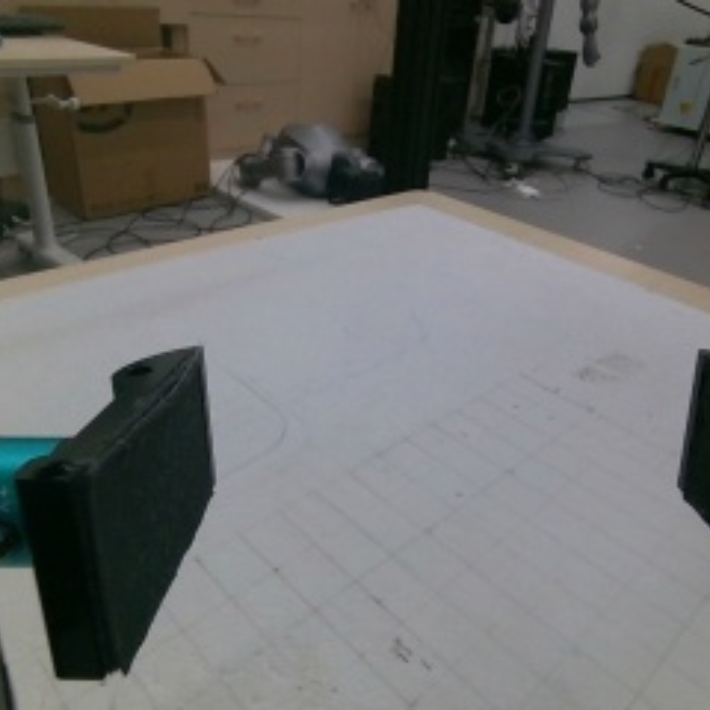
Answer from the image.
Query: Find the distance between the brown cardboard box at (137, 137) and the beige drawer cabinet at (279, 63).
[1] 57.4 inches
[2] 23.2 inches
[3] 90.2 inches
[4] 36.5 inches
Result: 4
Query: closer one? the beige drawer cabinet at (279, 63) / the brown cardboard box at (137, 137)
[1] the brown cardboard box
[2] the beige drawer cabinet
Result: 1
